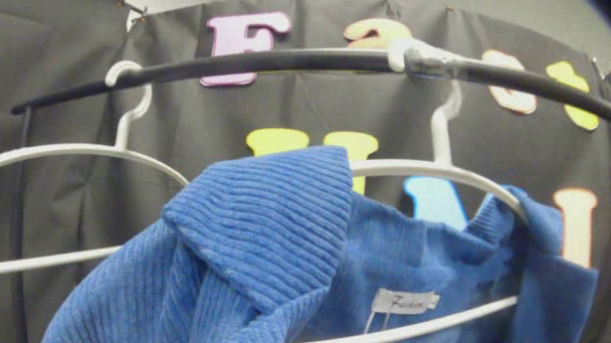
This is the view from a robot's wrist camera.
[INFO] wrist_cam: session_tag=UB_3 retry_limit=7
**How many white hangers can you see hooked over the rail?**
There are two white hangers on the rail.

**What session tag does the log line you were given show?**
The session tag is UB_3.

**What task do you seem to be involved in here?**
It looks like handling clothes on hangers, either hanging them on a rail or taking them off.

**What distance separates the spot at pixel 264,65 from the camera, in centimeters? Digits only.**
23.2

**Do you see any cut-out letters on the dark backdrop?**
Yes, several colourful ones.

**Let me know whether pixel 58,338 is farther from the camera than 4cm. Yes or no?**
yes

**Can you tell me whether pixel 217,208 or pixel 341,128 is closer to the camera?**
pixel 217,208

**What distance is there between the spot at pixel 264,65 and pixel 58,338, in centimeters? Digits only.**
23.5

